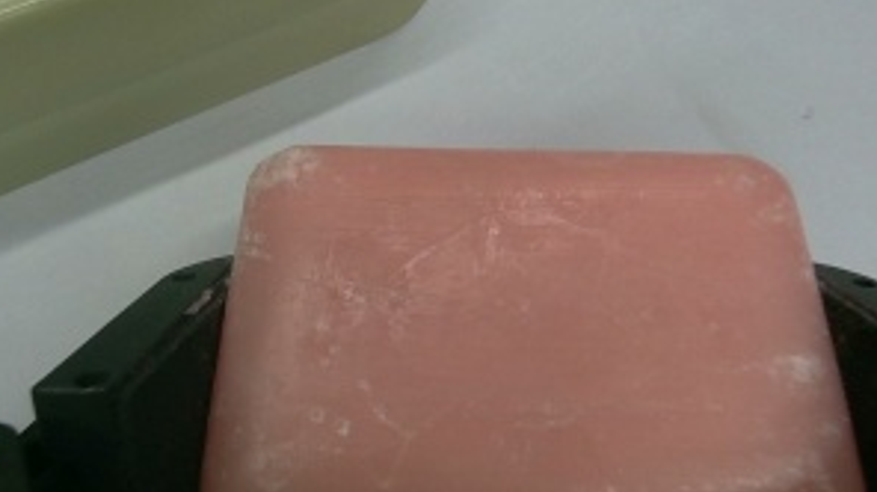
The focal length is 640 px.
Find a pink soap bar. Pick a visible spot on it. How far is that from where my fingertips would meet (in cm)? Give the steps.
Where the fingertips would meet: at (505, 292), depth ≈ 11.2 cm
Pink soap bar: at (528, 380), depth ≈ 7.1 cm
Forward = object depth - fingertip depth = 7.1 - 11.2 = -4.1 cm
Right of the fingertips ≈ -0.1 cm
Down from the fingertips ≈ 0.7 cm
Total distance = √(forward² + right² + down²) = √((-4.1)² + (-0.1)² + 0.7²) = 4.2 cm
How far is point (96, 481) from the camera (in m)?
0.063
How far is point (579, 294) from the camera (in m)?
0.075
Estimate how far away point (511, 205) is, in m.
0.080
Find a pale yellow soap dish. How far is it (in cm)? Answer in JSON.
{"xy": [39, 25], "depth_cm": 9.6}
